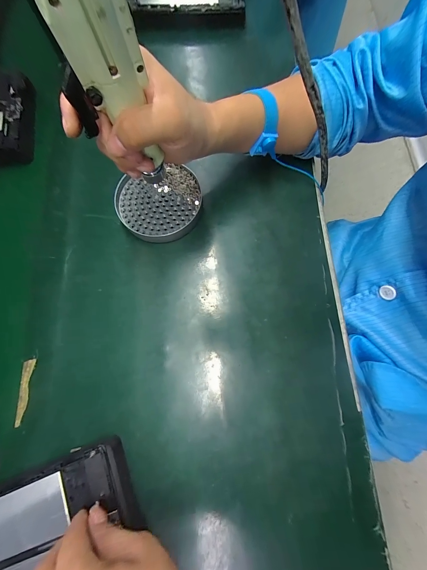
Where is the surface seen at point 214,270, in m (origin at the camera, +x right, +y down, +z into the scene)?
(0.001, -0.019, 0.309)

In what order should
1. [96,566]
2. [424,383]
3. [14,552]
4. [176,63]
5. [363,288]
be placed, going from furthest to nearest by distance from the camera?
1. [176,63]
2. [363,288]
3. [424,383]
4. [14,552]
5. [96,566]

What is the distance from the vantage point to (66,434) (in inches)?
10.17

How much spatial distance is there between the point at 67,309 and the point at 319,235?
1.105 feet

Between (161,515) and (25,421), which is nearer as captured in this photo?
(161,515)

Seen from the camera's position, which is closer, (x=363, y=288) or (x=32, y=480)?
(x=32, y=480)

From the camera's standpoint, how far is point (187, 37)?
40.7 cm

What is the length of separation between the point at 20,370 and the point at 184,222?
268mm

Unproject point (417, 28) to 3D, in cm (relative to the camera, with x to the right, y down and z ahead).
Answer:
(18.6, -23.4, 21.5)

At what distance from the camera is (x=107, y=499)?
0.741 feet

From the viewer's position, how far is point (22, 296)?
299 millimetres

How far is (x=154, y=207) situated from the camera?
32.0 cm

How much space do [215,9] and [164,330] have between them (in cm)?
52.6

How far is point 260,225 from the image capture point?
325 millimetres

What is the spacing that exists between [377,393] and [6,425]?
438mm

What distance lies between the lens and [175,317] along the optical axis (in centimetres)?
29.3

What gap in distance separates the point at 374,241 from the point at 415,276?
85 millimetres

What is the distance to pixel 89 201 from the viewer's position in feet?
1.070

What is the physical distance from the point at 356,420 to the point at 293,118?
359 mm

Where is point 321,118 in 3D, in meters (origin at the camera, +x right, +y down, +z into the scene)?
(0.104, -0.160, 0.228)

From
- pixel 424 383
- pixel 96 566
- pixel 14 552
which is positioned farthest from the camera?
pixel 424 383

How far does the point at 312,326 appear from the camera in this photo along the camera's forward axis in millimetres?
287

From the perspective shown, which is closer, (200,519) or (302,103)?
(200,519)
